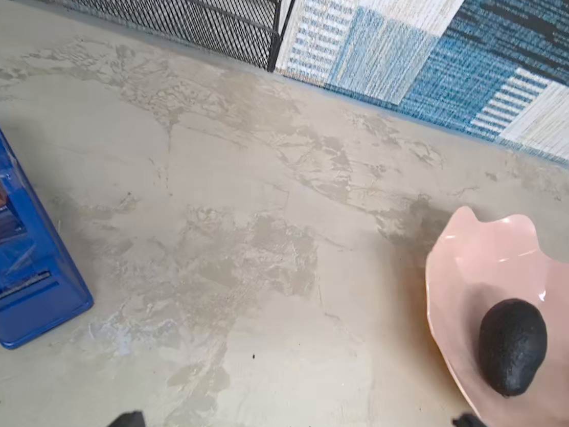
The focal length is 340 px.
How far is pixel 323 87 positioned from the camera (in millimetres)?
555

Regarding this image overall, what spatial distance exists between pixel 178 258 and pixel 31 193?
0.389 feet

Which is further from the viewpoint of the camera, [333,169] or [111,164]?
[333,169]

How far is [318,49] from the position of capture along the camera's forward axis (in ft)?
1.680

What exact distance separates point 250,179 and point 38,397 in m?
0.259

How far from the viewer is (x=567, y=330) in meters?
0.372

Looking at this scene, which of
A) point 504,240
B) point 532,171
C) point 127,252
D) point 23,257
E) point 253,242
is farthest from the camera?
point 532,171

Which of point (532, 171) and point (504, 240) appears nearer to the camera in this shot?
point (504, 240)

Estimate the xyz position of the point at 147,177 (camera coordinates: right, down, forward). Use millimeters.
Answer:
(-139, -34, 362)

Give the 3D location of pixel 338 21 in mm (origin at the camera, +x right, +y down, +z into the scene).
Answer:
(74, -243, 483)

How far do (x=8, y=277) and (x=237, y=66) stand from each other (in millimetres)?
381

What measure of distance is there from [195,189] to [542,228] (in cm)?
50.8

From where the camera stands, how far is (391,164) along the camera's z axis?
1.581 feet

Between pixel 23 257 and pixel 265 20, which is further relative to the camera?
pixel 265 20

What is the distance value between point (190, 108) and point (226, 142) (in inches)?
2.45

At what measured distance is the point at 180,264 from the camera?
321 mm

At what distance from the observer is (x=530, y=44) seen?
48.7 centimetres

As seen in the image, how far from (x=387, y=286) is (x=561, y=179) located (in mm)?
442

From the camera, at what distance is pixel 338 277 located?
359 millimetres

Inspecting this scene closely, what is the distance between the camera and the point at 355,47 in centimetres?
50.7

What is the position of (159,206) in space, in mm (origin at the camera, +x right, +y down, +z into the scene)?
(-123, -5, 348)

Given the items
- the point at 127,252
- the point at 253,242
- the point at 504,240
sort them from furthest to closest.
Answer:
the point at 504,240 → the point at 253,242 → the point at 127,252

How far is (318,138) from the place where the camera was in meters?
0.467
